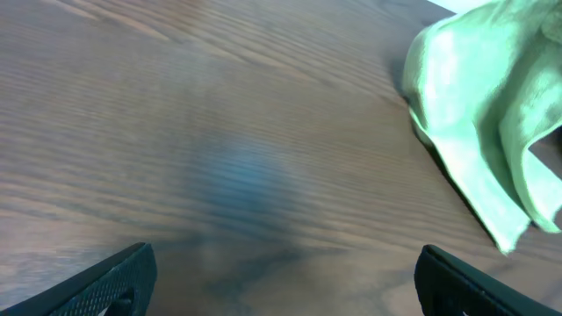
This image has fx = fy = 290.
1. What side-to-side motion aligns the claw with the green cloth at (x=483, y=78)? Report lengths in mm.
right by 243 mm
2. Give me the range from the camera to the green cloth at (x=483, y=78). Report lengths in mm.
~342 mm
